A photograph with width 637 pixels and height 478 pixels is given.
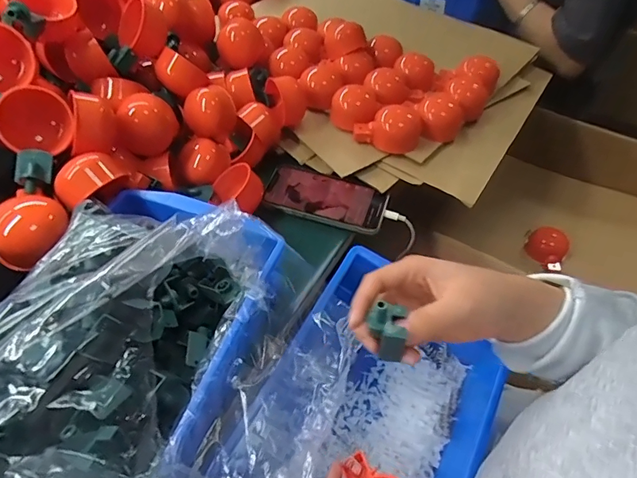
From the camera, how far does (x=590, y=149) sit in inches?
29.66

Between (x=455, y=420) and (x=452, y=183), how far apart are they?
0.267 meters

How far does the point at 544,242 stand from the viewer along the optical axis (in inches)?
27.28

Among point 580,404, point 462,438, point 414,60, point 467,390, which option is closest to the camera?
point 580,404

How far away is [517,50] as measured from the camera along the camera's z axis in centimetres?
74.9

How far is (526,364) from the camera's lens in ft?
1.167

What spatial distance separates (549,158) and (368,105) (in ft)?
1.450

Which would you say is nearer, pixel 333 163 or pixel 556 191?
pixel 333 163

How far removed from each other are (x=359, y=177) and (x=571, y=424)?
349 millimetres

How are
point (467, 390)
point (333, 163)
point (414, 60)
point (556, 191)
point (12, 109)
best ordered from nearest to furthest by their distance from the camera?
point (12, 109), point (467, 390), point (333, 163), point (414, 60), point (556, 191)

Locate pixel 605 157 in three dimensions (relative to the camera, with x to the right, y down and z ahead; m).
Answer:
(0.504, -0.143, 0.747)

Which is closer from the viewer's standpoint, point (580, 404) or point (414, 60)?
point (580, 404)

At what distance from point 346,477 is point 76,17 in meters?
0.545

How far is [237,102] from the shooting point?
55.9 centimetres

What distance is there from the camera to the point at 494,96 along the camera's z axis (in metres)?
0.623

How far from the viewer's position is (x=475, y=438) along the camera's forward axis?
0.414m

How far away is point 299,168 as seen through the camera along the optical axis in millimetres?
548

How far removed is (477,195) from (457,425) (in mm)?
260

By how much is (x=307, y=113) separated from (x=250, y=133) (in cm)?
10.1

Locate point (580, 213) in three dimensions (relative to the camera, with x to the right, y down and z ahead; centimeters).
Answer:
(49.0, -4.8, 79.4)

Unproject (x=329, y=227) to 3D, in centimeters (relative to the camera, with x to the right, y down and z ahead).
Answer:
(1.2, -1.3, 49.6)

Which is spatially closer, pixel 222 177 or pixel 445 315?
pixel 445 315

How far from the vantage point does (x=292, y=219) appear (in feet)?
1.648
